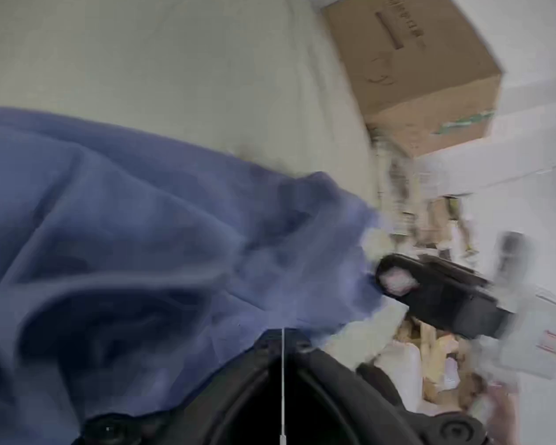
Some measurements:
### what depth is the spot at pixel (93, 106) at
Use millimetres. Leave out the unit.
111

### The spot at pixel (484, 220) and the spot at pixel (294, 144): which one is nearer to the camera?
spot at pixel (294, 144)

### Check if the spot at pixel (98, 90) is closer to camera than the spot at pixel (152, 47). Answer yes or no.
Yes

### Answer this for the image: the spot at pixel (441, 82) closer to the camera than the spot at pixel (238, 95)? Answer yes or no.
No

### Estimate the true distance between the spot at pixel (152, 47) and the spot at pixel (484, 220). Use millimetres. Leave out the unit.
3508

### How far is the spot at pixel (441, 82) located from the spot at pixel (294, 144), in millimetres? Leave out the unit.
610

